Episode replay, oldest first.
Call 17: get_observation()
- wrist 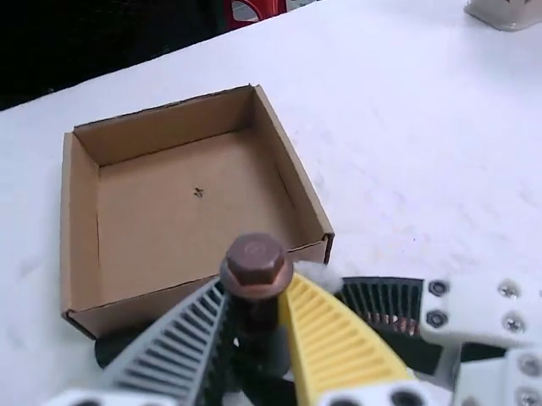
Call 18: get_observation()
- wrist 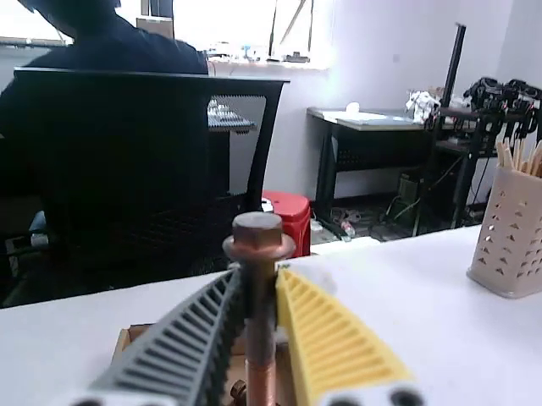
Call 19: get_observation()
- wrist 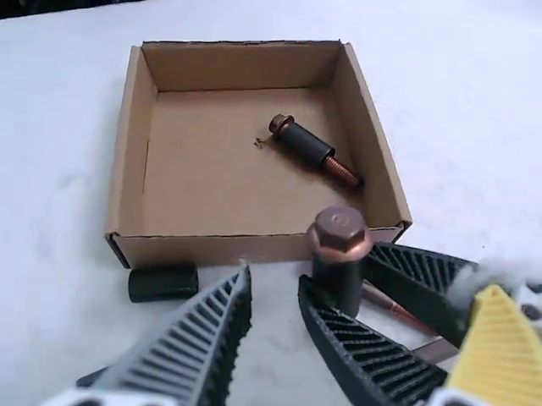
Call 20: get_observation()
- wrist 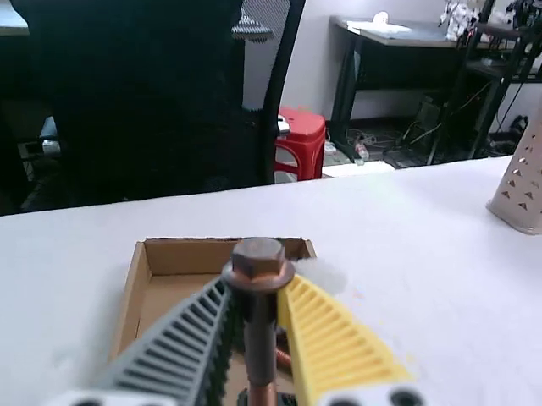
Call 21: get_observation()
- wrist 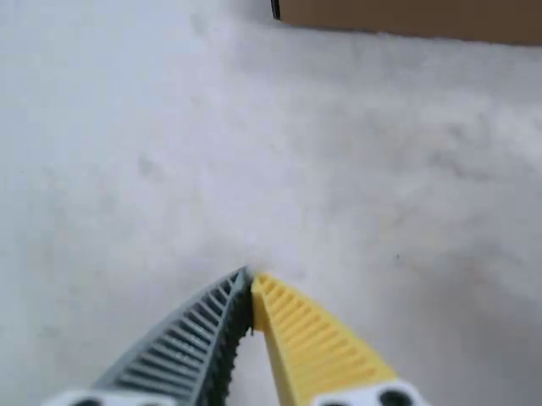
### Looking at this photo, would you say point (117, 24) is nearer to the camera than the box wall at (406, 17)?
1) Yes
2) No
2

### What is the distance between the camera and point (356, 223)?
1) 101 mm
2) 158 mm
2

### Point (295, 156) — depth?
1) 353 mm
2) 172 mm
2

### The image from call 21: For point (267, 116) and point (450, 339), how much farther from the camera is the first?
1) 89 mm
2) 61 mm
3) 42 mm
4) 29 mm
3

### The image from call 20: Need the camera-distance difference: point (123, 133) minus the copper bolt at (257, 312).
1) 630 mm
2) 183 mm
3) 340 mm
1

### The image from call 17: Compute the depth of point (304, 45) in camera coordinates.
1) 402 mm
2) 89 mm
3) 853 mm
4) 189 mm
1

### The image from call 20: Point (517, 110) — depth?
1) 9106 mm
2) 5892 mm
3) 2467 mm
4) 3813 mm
3

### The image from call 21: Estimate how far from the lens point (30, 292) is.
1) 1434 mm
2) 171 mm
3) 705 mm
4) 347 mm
2

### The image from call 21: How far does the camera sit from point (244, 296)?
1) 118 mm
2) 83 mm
1

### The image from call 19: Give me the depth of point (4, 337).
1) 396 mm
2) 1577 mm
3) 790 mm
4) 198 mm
4

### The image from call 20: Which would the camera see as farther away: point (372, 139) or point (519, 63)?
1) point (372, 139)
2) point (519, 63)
1

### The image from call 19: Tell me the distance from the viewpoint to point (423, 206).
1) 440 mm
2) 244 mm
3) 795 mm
2

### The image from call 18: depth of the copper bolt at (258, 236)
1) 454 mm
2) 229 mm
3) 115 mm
3

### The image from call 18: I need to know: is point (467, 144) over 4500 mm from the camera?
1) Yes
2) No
2

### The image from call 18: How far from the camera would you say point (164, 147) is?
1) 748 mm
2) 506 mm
1

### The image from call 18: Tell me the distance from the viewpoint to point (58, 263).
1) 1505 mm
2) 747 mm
2

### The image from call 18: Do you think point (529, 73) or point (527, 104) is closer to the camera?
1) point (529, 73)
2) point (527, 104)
2

